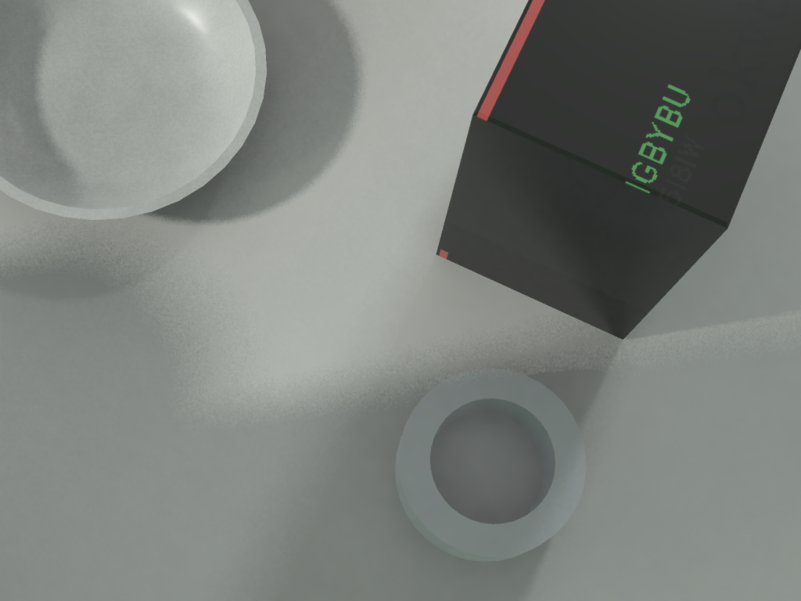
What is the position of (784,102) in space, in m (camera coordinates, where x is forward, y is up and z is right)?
(0.364, 0.059, 0.114)

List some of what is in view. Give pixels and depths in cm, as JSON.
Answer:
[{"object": "bowl", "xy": [123, 100], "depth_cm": 34.8}]

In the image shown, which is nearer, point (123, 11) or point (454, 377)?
point (454, 377)

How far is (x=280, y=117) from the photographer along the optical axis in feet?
1.160

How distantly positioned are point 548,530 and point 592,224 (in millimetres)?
80

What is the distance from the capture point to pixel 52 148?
343mm

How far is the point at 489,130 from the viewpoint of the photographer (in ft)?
0.844

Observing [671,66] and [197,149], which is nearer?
[671,66]

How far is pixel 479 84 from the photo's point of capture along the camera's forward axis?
1.181ft

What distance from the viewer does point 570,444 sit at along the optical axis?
313mm

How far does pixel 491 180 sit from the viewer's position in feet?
0.919

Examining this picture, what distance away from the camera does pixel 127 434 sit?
326mm

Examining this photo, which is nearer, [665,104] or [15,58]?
[665,104]

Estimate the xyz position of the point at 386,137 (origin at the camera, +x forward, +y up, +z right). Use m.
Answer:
(0.354, 0.047, -0.004)

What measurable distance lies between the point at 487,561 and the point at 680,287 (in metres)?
0.095

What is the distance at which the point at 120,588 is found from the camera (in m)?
0.315

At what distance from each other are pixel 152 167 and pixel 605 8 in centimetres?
14.1

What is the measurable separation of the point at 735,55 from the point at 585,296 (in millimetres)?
84
